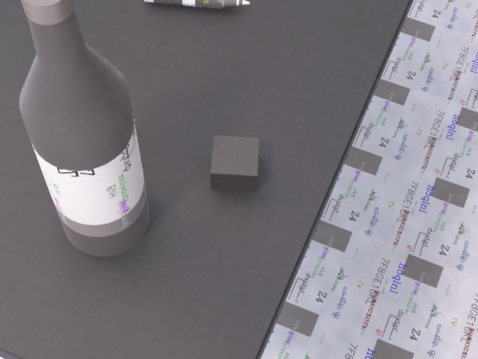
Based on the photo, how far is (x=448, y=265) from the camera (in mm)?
1549

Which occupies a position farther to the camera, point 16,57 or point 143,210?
point 16,57

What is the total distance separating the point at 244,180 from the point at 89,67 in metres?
0.24

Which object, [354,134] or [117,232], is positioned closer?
[117,232]

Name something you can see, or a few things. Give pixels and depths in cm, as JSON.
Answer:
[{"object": "block", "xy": [234, 163], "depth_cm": 76.3}]

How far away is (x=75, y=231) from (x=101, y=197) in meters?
0.07

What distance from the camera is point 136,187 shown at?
68.9 centimetres

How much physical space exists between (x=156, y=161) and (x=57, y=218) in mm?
103

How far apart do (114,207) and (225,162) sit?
12.3 cm

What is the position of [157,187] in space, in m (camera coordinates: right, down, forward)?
(-0.073, 0.007, 0.785)

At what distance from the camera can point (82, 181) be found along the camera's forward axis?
633mm

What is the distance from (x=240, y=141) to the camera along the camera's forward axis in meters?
0.77

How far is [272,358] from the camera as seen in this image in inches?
57.58

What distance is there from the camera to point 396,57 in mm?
1767

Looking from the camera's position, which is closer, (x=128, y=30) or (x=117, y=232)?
(x=117, y=232)

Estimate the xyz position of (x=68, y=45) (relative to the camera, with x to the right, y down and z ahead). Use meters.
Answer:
(-0.105, -0.082, 0.536)

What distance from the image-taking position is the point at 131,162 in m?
0.65

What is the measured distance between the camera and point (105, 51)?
2.813 feet
